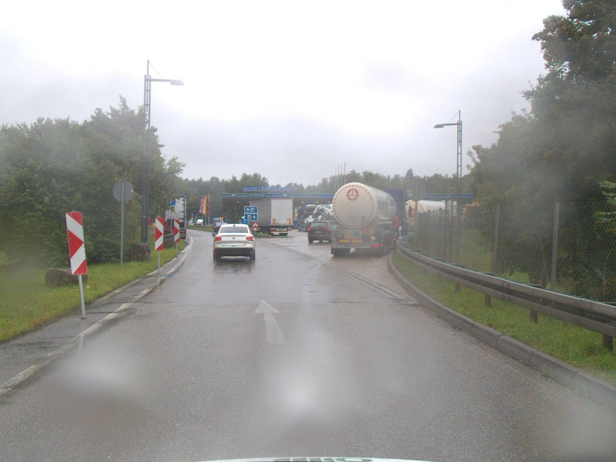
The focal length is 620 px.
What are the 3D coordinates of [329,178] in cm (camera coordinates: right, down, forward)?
(99, -226, 2836)

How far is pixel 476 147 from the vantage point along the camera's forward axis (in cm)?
3191

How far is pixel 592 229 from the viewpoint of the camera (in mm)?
15944

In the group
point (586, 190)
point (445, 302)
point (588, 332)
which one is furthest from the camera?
point (586, 190)

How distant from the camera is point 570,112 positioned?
1674 centimetres

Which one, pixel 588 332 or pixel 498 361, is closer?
pixel 498 361

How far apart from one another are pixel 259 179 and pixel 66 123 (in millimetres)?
46962

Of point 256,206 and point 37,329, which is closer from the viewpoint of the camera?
point 37,329

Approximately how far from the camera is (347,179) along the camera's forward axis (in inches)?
1110

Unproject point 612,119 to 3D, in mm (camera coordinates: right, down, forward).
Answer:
(6835, -2378, 14133)

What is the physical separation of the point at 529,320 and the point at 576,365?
241 cm

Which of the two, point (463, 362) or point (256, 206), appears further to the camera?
point (256, 206)

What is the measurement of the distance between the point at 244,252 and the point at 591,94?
13840mm

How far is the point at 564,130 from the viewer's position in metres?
15.6

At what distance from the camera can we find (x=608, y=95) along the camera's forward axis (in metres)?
15.4

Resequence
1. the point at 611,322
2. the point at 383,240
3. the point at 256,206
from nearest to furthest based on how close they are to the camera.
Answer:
1. the point at 611,322
2. the point at 383,240
3. the point at 256,206

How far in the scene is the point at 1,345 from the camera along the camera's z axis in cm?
795

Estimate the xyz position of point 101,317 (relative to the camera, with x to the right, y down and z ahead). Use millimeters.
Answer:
(-3447, 1374, 10279)

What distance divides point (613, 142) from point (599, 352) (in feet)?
33.4

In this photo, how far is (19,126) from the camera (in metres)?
23.5

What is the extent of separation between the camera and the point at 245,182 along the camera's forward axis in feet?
231

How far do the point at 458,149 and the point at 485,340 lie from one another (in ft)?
126

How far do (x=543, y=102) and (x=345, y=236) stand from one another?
12.7 m
